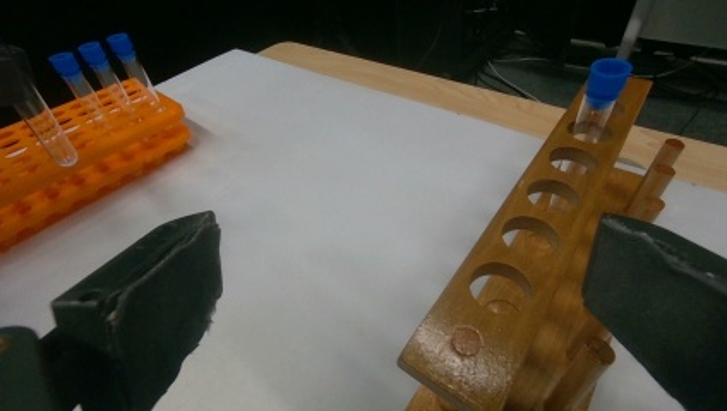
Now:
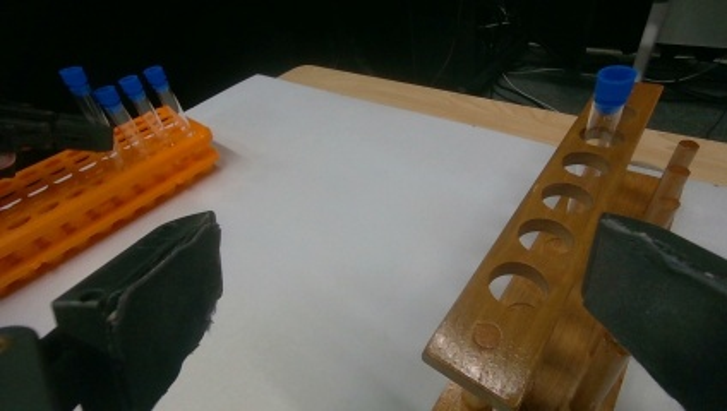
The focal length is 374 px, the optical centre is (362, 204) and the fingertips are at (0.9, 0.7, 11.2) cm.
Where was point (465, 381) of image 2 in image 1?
[442, 390]
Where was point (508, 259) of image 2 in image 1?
[491, 259]
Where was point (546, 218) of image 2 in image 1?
[531, 216]
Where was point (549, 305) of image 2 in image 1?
[532, 309]
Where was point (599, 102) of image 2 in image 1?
[591, 96]
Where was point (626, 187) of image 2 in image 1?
[610, 184]
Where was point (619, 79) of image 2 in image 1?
[614, 73]
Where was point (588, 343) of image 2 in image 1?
[565, 343]
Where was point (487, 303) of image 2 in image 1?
[468, 307]
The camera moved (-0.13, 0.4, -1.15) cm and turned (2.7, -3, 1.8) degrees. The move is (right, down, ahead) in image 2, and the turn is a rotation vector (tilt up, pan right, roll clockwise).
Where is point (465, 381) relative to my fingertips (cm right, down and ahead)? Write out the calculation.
Same point in image 1: (442, 390)
Lens distortion: small
With the camera's turn undone = (442, 390) rotated by (-2.7, 3, -1.8) degrees = (471, 412)
Disparity in y = 412 − 381 = 31 px
Pixels from centre = 412 − 204 = 208 px
Depth = (focal length × move down − pixels from centre × move ahead) / disparity = (374 × 0.4 − 208 × (-1.15)) / 31 = (149.6 − (-239.2)) / 31 = 388.8 / 31 = 12.5 cm
Right of the camera = (x − centre x) × depth / focal length = (465 − 362) × 12.5 / 374 = 3.4 cm
Down from the camera = (y − centre y) × depth / focal length = (381 − 204) × 12.5 / 374 = 5.9 cm
From the fingertips = (right, down, depth) − fingertips = (3.4, 5.9, 12.5) − (0.9, 0.7, 11.2) = (2.5, 5.2, 1.3) cm
If I closed now, would that point be between the fingertips? no
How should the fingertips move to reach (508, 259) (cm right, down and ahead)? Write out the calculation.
Same point in image 1: (491, 259)
Lens distortion: small
With the camera's turn undone = (491, 259) rotated by (-2.7, 3, -1.8) degrees = (516, 274)
Disparity in y = 274 − 259 = 15 px
Pixels from centre = 274 − 204 = 70 px
Depth = (focal length × move down − pixels from centre × move ahead) / disparity = (374 × 0.4 − 70 × (-1.15)) / 15 = (149.6 − (-80.5)) / 15 = 230.1 / 15 = 15.3 cm
Right of the camera = (x − centre x) × depth / focal length = (508 − 362) × 15.3 / 374 = 6.0 cm
Down from the camera = (y − centre y) × depth / focal length = (259 − 204) × 15.3 / 374 = 2.2 cm
From the fingertips = (right, down, depth) − fingertips = (6.0, 2.2, 15.3) − (0.9, 0.7, 11.2) = (5.1, 1.5, 4.1) cm
If I closed now, would that point be between the fingertips? no
